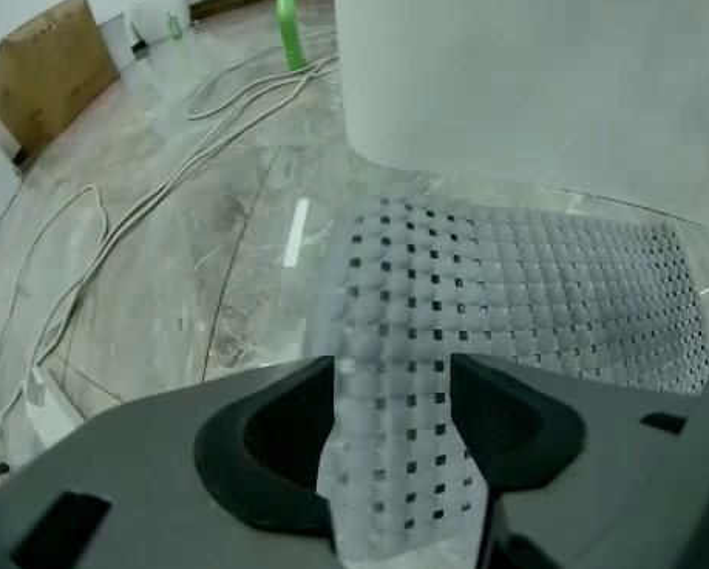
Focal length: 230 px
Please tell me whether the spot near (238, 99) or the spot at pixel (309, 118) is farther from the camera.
spot near (238, 99)

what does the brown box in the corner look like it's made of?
It looks like it's made of cardboard.

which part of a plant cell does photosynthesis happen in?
the chloroplasts

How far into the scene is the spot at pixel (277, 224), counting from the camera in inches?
10.8

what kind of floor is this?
shiny grey marble-look tiles

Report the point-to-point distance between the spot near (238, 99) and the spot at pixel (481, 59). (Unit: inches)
19.8

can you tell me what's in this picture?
A gripper is positioned over a bumpy grey mat with holes in it, with a big white object, pale cables and a brown box around it on a tiled floor.

